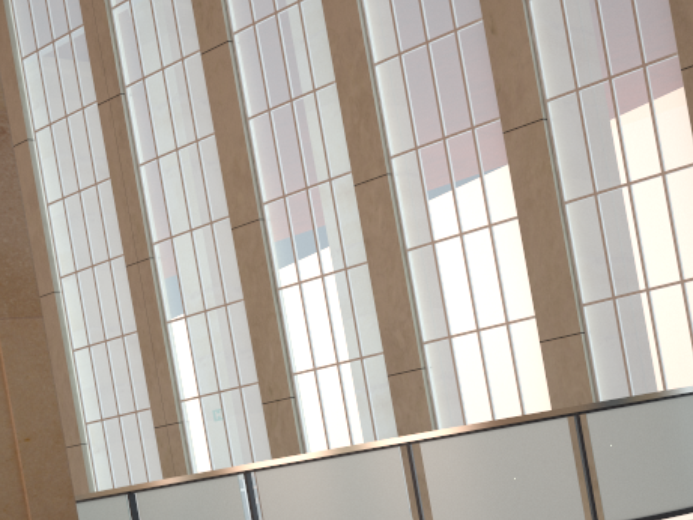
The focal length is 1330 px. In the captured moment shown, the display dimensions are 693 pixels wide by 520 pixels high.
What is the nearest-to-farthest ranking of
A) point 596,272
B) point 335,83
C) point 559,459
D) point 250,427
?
point 559,459
point 596,272
point 335,83
point 250,427

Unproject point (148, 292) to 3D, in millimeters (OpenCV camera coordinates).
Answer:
(-4180, 694, 28262)

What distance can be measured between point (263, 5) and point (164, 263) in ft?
18.7

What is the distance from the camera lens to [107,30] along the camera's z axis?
2895 cm

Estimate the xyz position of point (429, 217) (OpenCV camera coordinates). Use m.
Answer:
(1.45, -0.73, 23.55)

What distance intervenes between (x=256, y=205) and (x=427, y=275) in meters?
4.27

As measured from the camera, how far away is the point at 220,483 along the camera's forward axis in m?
18.1

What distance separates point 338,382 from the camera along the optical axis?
2497 centimetres

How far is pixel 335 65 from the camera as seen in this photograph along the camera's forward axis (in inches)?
976

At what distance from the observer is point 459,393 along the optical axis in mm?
23113

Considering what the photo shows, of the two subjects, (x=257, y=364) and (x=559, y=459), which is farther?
(x=257, y=364)

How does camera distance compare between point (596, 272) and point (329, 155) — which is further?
point (329, 155)

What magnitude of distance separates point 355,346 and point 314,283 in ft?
5.01

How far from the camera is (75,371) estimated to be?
30.1 m

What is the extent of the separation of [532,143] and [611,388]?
4178 mm

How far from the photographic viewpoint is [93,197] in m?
29.6

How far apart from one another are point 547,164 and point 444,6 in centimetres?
352

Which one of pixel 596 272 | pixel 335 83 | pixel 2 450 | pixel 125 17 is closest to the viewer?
pixel 2 450

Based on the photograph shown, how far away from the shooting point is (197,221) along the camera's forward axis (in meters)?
27.4

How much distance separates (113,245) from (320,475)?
43.2ft

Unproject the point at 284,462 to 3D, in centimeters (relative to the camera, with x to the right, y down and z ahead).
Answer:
(-82, 267, 1750)

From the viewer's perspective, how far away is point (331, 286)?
988 inches

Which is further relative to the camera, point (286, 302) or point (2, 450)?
point (286, 302)
